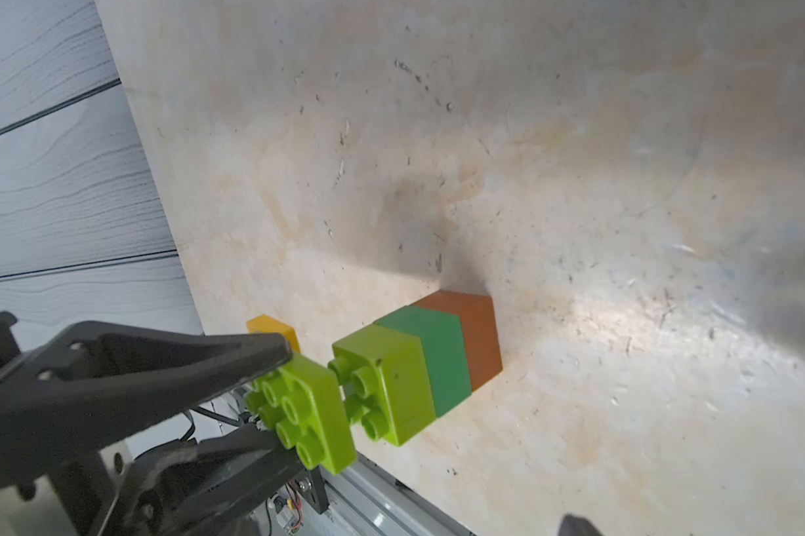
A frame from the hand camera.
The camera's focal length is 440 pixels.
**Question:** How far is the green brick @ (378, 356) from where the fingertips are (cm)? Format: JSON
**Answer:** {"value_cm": 6}

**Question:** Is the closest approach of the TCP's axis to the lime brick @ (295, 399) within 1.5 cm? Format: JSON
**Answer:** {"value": false}

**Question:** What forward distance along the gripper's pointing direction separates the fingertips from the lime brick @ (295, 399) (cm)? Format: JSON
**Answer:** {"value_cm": 4}

